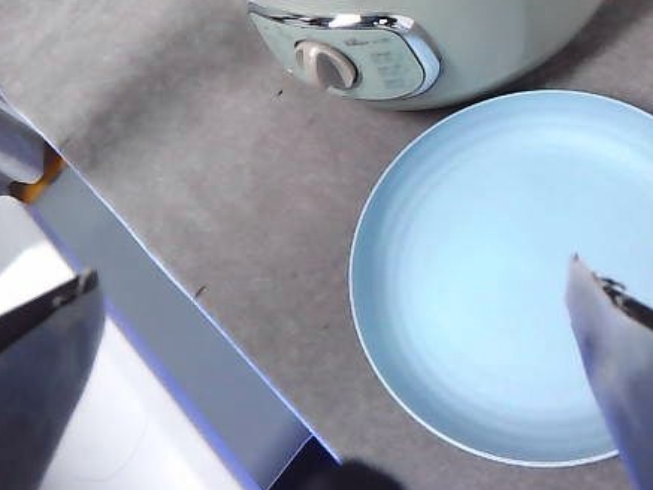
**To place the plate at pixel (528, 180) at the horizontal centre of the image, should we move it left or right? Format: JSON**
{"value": "left"}

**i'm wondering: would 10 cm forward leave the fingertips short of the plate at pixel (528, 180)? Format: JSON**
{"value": true}

